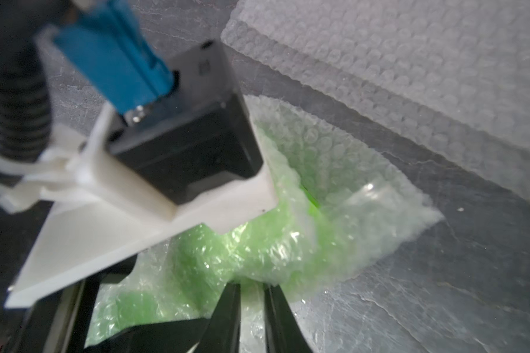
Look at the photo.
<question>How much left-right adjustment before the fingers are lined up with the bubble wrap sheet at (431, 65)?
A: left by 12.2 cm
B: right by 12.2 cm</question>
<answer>B</answer>
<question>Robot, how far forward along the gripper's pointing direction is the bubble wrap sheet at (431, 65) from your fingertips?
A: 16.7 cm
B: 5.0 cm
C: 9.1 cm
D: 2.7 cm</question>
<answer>C</answer>
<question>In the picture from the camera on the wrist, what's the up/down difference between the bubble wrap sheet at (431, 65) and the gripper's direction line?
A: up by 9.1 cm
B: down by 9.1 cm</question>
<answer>A</answer>
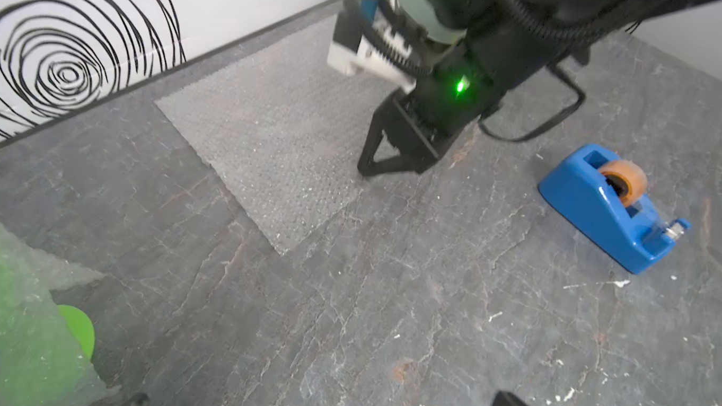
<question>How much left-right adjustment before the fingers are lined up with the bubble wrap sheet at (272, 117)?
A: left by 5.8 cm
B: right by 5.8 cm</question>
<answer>A</answer>
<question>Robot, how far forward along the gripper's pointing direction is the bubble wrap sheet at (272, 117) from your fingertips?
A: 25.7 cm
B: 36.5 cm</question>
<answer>B</answer>
